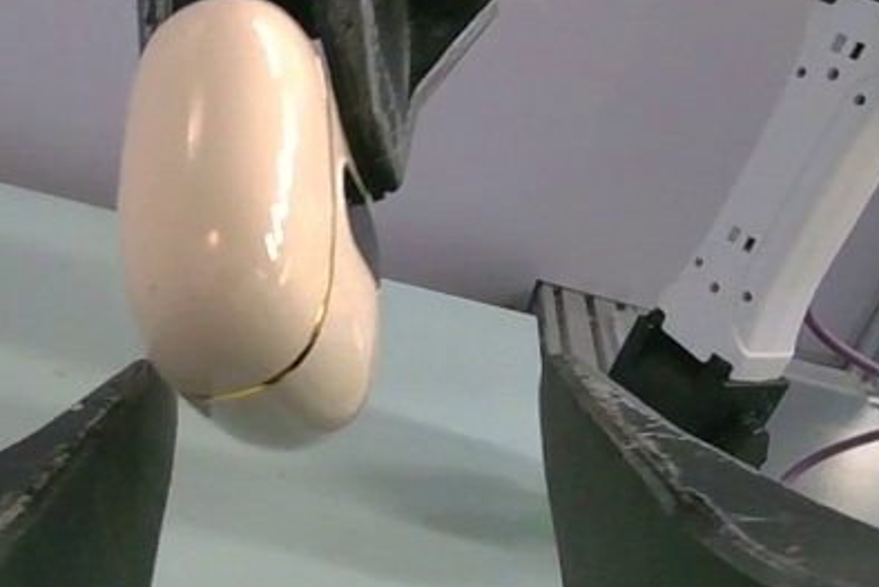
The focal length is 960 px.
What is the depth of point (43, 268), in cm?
71.7
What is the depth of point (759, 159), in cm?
48.9
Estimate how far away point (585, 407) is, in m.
0.116
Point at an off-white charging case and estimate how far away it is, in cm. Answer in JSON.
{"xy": [248, 268], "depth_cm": 9.9}
